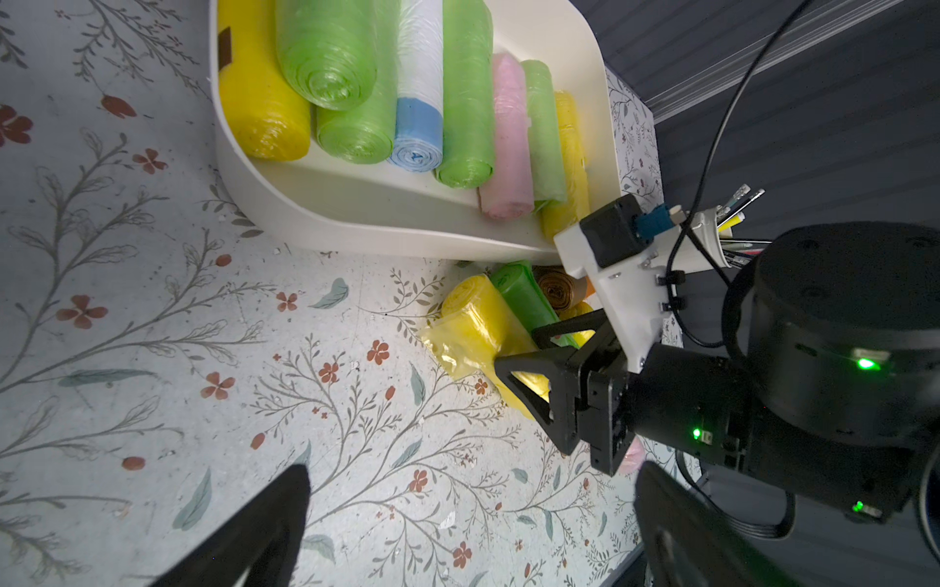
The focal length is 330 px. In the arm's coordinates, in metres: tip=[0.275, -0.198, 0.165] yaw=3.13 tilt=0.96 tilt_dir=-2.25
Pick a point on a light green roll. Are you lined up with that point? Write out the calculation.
Light green roll: at (324, 29)
Where the gripper would land if lowered vertically: (311, 424)
Offset right in the image ≈ -0.037 m (measured parallel to the ground, though from here the point appears right of the landing spot)
Offset up in the image ≈ 0.175 m
Image right, in the arm's axes = (cos(yaw), sin(yaw)) = (cos(3.13), sin(3.13)) = (-1.000, 0.012)
Image up, in the arm's axes = (-sin(yaw), cos(yaw)) = (-0.012, -1.000)
Move = offset right * image right + offset up * image up = -0.037 * (-1.000, 0.012) + 0.175 * (-0.012, -1.000) = (0.035, -0.175) m
Target = tip + move = (0.275, -0.198) + (0.035, -0.175) = (0.310, -0.373) m
Distance to move = sqrt(0.035^2 + (-0.175)^2) = 0.178 m
Lined up (within 0.02 m)? 0.178 >= 0.02, so no
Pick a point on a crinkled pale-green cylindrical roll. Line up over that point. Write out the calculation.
Crinkled pale-green cylindrical roll: at (550, 184)
Where the gripper would land if lowered vertically: (311, 424)
Offset right in the image ≈ 0.183 m
Offset up in the image ≈ 0.196 m
Image right, in the arm's axes = (cos(yaw), sin(yaw)) = (cos(3.13), sin(3.13)) = (-1.000, 0.012)
Image up, in the arm's axes = (-sin(yaw), cos(yaw)) = (-0.012, -1.000)
Move = offset right * image right + offset up * image up = 0.183 * (-1.000, 0.012) + 0.196 * (-0.012, -1.000) = (-0.185, -0.194) m
Target = tip + move = (0.275, -0.198) + (-0.185, -0.194) = (0.090, -0.392) m
Distance to move = sqrt((-0.185)^2 + (-0.194)^2) = 0.268 m
Already lined up (within 0.02 m)? 0.268 >= 0.02, so no
